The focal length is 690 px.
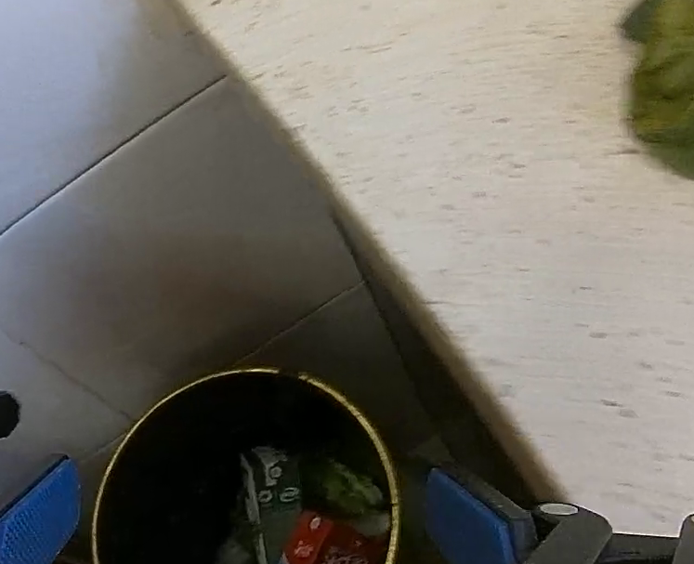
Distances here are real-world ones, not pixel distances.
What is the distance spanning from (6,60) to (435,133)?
216mm

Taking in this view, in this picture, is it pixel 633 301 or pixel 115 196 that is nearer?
pixel 633 301

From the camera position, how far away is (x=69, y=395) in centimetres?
48.2

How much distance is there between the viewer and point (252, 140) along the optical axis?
15.92 inches

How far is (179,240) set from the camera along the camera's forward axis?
0.432m

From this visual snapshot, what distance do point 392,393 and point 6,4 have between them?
560 mm

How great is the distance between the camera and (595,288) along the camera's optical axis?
0.550 feet

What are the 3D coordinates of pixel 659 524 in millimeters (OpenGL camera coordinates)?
(71, -52, -136)

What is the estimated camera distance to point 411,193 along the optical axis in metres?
0.197

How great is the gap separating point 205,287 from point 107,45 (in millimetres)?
203

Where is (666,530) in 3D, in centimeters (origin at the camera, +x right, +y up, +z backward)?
(7.2, -5.3, -13.5)

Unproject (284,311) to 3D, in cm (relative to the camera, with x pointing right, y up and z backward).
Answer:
(-4.9, -2.3, -54.2)

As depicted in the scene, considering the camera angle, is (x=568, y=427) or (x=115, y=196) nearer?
(x=568, y=427)

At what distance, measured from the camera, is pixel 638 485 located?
0.141 metres

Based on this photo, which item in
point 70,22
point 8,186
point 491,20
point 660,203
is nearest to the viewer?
point 660,203

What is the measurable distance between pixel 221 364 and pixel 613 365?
42.9cm

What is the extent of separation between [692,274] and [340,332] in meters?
0.451

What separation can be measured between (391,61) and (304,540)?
399 mm

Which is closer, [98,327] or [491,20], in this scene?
[491,20]

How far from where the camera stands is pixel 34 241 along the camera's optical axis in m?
0.373

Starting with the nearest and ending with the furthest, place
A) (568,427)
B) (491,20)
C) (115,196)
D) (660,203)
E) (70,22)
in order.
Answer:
(568,427) → (660,203) → (491,20) → (70,22) → (115,196)

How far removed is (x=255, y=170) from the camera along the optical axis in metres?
0.423

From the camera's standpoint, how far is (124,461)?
1.605 ft
